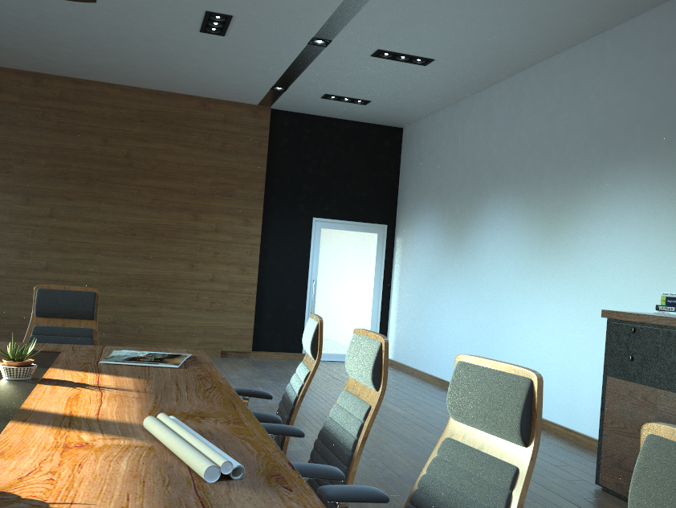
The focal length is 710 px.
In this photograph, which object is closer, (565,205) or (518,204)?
(565,205)

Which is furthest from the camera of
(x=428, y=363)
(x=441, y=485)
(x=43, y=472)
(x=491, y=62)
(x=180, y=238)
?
(x=180, y=238)

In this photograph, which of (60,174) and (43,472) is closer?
(43,472)

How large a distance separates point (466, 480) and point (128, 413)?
120cm

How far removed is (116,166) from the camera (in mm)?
9954

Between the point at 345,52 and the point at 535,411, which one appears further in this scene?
the point at 345,52

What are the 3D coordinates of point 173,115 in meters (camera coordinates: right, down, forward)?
(-2.32, -1.96, 10.17)

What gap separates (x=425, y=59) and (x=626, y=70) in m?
2.26

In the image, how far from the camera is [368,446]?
5.58 meters

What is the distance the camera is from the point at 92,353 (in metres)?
3.95

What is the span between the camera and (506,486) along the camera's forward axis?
1.86m

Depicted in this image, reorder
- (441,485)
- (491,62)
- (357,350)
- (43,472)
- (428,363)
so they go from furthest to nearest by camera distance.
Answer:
1. (428,363)
2. (491,62)
3. (357,350)
4. (441,485)
5. (43,472)

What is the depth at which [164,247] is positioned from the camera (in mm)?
10124

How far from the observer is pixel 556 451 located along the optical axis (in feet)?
19.3

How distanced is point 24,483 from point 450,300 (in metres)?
7.69

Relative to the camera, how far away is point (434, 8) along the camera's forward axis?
6236 millimetres

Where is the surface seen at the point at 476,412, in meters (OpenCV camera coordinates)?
(0.40, 0.46, 2.04)

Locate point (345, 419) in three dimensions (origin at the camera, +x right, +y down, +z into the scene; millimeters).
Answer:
(30, 642, 2754)

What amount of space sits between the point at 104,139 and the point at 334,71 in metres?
3.53

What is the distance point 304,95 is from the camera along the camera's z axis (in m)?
9.69

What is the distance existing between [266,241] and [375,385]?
8127 mm

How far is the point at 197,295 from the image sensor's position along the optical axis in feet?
33.6

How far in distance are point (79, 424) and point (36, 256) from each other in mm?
8081
